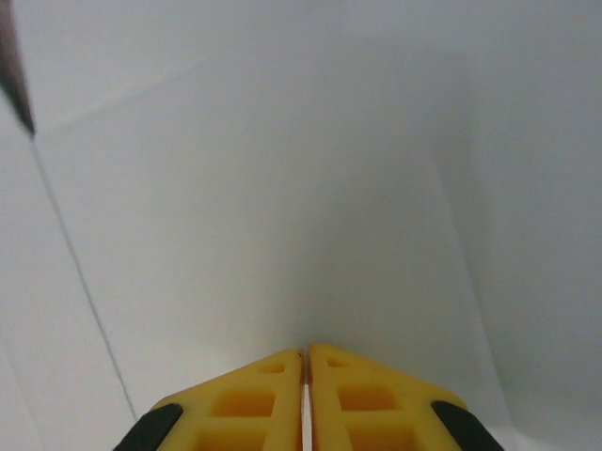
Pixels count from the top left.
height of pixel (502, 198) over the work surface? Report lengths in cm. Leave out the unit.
0.0
